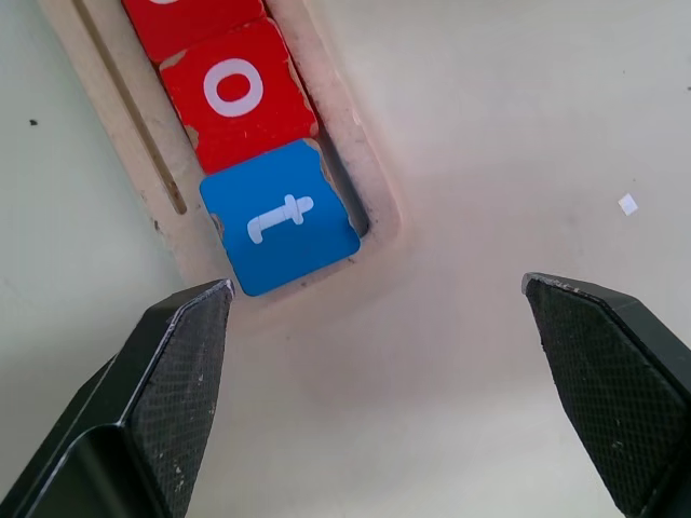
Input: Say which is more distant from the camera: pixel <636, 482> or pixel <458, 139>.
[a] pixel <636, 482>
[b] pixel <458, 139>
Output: [b] pixel <458, 139>
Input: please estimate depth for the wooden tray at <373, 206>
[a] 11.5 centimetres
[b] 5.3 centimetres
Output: [a] 11.5 centimetres
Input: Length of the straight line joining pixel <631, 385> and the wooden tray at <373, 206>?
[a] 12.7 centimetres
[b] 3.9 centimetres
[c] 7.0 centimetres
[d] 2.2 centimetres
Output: [c] 7.0 centimetres
